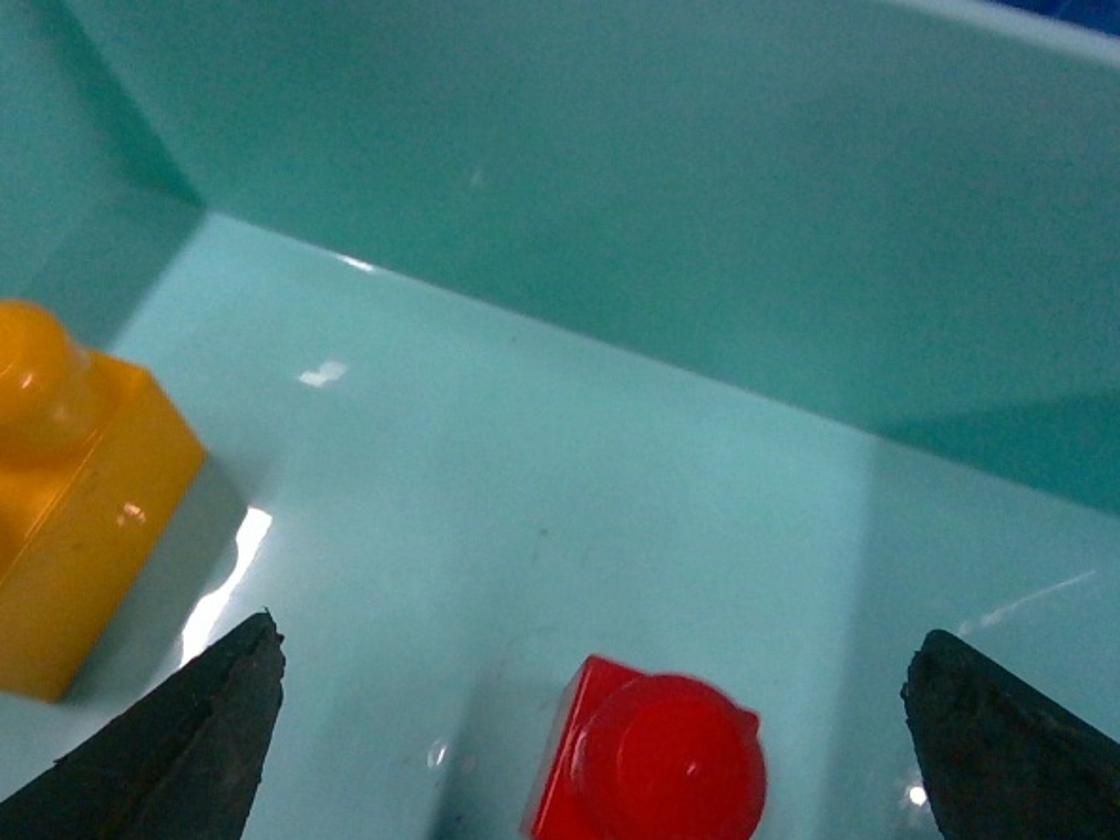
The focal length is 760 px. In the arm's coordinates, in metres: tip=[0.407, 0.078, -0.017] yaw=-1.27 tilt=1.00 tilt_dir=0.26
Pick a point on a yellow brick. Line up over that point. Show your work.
Yellow brick: at (25, 502)
Where the gripper would land: (549, 721)
Gap right in the picture ≈ -0.095 m
Gap up in the picture ≈ 0.028 m
Picture right, in the arm's axes = (cos(yaw), sin(yaw)) = (cos(-1.27), sin(-1.27)) = (0.296, -0.955)
Picture up, in the arm's axes = (-sin(yaw), cos(yaw)) = (0.955, 0.296)
Move = gap right × picture right + gap up × picture up = -0.095 × (0.296, -0.955) + 0.028 × (0.955, 0.296) = (-0.001, 0.099) m
New position = tip + move = (0.407, 0.078) + (-0.001, 0.099) = (0.406, 0.177) m
Distance to move = √((-0.001)² + 0.099²) = 0.099 m
Lined up to begin with (within 0.02 m)? 0.099 ≥ 0.02, so no
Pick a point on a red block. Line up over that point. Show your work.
Red block: at (653, 774)
Where the gripper would land: (549, 721)
Gap right in the picture ≈ 0.010 m
Gap up in the picture ≈ -0.016 m
Picture right, in the arm's axes = (cos(yaw), sin(yaw)) = (cos(-1.27), sin(-1.27)) = (0.296, -0.955)
Picture up, in the arm's axes = (-sin(yaw), cos(yaw)) = (0.955, 0.296)
Move = gap right × picture right + gap up × picture up = 0.010 × (0.296, -0.955) + (-0.016) × (0.955, 0.296) = (-0.012, -0.014) m
New position = tip + move = (0.407, 0.078) + (-0.012, -0.014) = (0.395, 0.064) m
Distance to move = √((-0.012)² + (-0.014)²) = 0.018 m
Lined up to begin with (within 0.02 m)? 0.018 < 0.02, so yes
